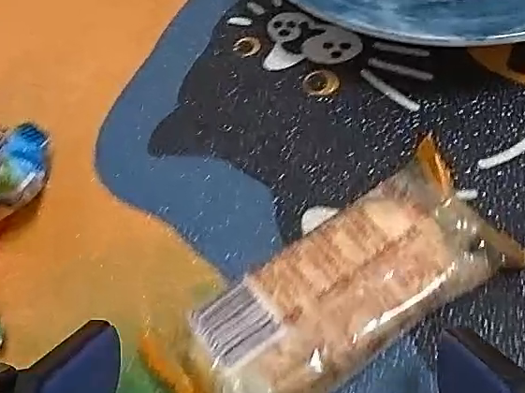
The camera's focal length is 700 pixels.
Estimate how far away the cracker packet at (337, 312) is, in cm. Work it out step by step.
True size ~ 3.8 cm
Edge pixels: (287, 245), (370, 357)
Size in pixels = sqrt((370 - 287)**2 + (357 - 245)**2) = 139 px
Depth = focal length * true size / size in pixels = 700 * 3.8 / 139 = 19.1 cm
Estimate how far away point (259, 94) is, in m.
0.252
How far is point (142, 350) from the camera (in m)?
0.205
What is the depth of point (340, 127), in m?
0.237
